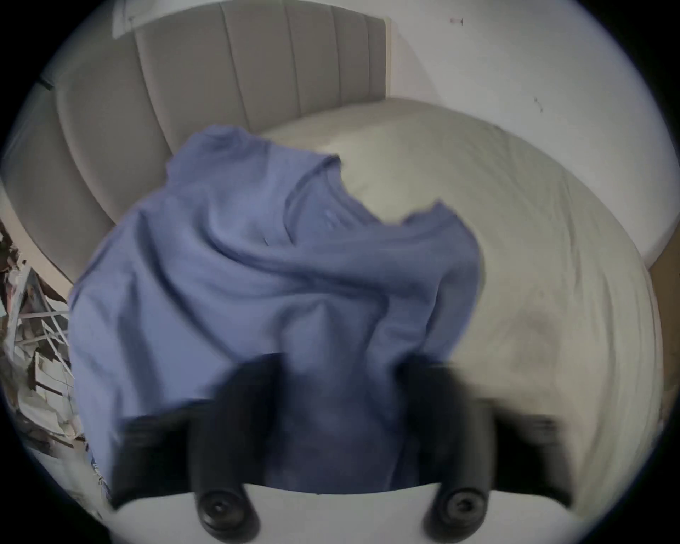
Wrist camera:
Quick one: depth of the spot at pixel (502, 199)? 22.3 centimeters
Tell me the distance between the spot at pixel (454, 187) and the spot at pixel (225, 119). 40.7 centimeters
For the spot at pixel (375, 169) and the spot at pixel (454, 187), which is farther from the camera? the spot at pixel (375, 169)
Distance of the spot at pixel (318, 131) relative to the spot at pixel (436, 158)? 27.4 centimeters
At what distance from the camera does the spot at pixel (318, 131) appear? 40.2 centimeters
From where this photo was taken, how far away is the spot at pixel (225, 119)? 25.7 centimeters
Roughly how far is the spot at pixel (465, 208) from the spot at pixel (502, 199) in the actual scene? 9.3 centimeters
